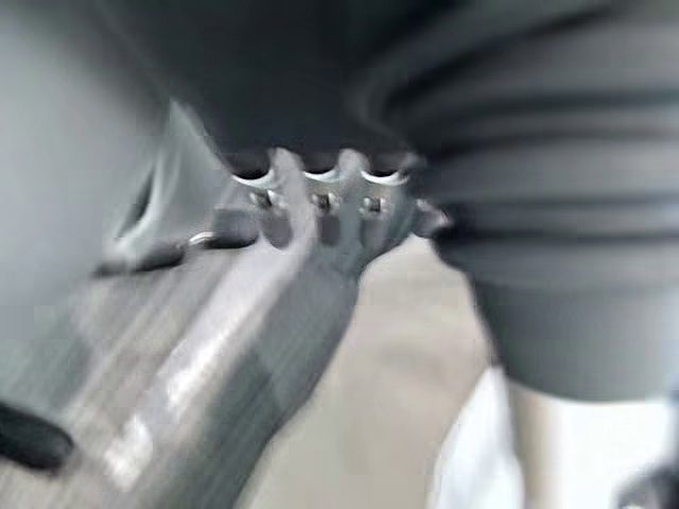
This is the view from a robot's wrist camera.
Input: What distance separates the surface at (31,25) from the surface at (502,462)? Reply in plain English.
Output: From the surface at (31,25) to the surface at (502,462) it is 36.5 cm.
Input: When you look at this picture and think about how far things are from the camera, which would you say is nearer, the surface at (491,240) or the surface at (451,473)? Reply in plain English.
Output: Looking at the surface at (491,240) and the surface at (451,473), what sits nearer the lens is the surface at (491,240).
Input: what depth is the surface at (502,462) at
Reply in plain English.
Output: Relative to the camera, the surface at (502,462) sits at a depth of 21.3 cm.
Input: Does the gap between the lens and the surface at (491,259) exceed 10 cm? Return a boolean.
Output: false
Input: Range to the surface at (494,467)? Reply in plain English.
Output: The surface at (494,467) sits 21.3 cm from the camera.
Input: Next, the distance between the surface at (491,259) and the surface at (229,31). Reply in plain English.
Output: distance from the surface at (491,259) to the surface at (229,31) is roughly 6.8 cm
